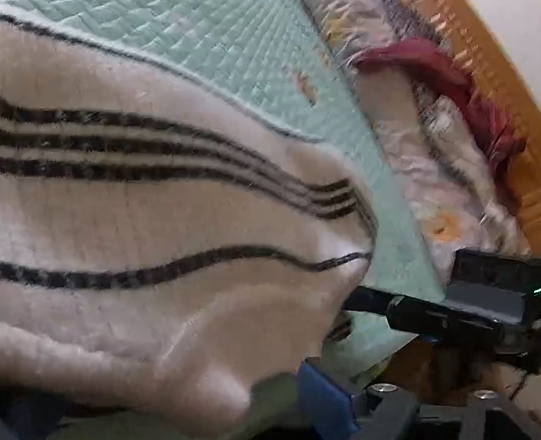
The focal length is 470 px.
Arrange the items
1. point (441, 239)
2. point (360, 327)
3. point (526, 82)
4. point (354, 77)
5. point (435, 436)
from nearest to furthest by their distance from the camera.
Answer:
point (435, 436)
point (360, 327)
point (441, 239)
point (354, 77)
point (526, 82)

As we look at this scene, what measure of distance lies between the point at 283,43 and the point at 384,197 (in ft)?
1.049

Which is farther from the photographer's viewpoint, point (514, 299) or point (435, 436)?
point (514, 299)

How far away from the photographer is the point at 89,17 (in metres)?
0.292

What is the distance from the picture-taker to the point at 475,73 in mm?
1501

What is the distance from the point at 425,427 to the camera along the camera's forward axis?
89 millimetres

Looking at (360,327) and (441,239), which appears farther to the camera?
(441,239)

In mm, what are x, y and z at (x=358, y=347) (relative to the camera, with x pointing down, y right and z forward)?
(120, 87, 436)

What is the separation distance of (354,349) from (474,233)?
2.221 feet

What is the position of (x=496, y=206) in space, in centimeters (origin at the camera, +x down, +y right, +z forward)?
(-4.2, 56.2, 105.9)

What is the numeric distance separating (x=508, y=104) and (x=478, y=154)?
1.716ft

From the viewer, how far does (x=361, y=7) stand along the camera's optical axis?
3.869 feet

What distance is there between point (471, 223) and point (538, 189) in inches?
23.82

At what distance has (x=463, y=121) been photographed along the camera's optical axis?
3.727 feet

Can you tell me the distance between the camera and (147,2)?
1.281 feet

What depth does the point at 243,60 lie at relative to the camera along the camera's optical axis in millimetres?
533

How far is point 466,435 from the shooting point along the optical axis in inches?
3.07

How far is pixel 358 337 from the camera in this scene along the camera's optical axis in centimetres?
44.4

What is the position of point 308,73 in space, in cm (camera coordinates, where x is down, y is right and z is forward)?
(-25.6, 7.3, 79.8)

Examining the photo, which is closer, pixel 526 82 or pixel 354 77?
pixel 354 77

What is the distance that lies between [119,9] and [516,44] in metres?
1.709

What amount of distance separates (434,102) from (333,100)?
0.394 meters

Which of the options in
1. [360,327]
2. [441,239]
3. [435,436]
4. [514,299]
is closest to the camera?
[435,436]
